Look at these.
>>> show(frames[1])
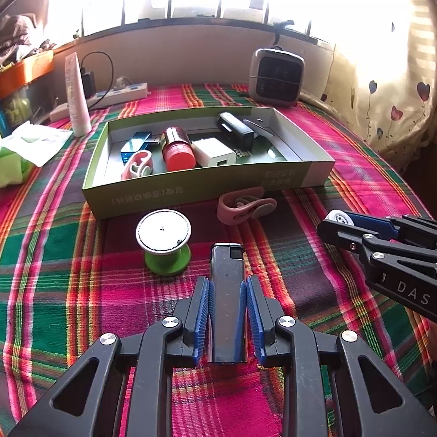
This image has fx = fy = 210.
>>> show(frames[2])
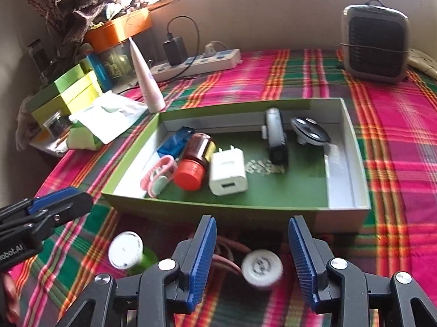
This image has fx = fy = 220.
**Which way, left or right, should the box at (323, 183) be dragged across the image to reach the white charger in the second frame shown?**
left

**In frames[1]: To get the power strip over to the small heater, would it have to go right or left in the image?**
right

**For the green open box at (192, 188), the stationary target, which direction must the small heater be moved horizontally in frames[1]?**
left

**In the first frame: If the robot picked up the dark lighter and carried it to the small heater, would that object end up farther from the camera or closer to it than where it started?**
farther

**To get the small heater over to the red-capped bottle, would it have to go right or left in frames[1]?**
left

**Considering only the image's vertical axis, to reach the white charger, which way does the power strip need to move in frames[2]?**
down

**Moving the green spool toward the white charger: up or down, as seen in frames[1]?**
up

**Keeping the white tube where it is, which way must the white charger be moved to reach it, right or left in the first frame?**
left

